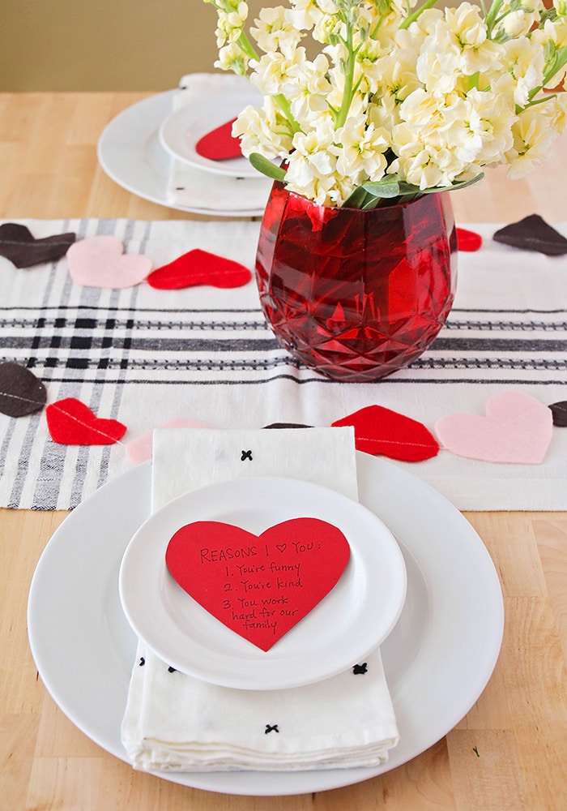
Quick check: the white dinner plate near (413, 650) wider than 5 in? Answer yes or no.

yes

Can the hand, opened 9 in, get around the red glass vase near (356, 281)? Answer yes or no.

yes

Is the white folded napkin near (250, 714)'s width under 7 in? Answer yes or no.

yes

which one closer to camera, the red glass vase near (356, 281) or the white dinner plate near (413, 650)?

the white dinner plate

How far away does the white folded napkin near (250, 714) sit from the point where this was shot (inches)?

26.8 in

